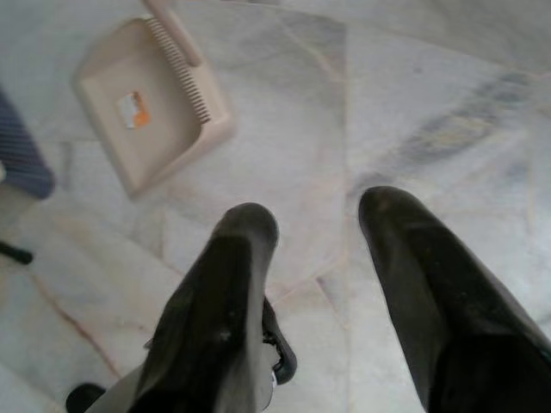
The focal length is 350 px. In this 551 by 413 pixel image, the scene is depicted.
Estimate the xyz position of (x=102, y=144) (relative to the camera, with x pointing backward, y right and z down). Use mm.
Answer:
(-646, -328, -114)

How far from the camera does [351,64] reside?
25.49 inches

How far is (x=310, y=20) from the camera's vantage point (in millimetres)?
656

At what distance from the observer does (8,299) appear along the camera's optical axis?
0.642 metres

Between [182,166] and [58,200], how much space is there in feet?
0.815

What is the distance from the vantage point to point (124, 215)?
2.110 feet

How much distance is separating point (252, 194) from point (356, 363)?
1.146 feet

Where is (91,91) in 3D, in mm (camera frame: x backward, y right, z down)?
(-649, -351, -216)

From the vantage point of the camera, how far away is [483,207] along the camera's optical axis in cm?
61.7

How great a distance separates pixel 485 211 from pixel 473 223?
0.101 ft

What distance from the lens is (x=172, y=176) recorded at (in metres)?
0.641

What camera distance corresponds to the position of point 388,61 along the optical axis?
645 millimetres

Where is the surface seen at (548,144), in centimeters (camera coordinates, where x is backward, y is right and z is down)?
(-62.0, 48.8, -11.0)

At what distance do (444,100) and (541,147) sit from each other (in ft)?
0.625

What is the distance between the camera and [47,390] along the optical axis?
628mm

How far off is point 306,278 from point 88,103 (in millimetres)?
523

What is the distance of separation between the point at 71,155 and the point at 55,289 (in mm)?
253

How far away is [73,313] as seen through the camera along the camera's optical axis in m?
0.636
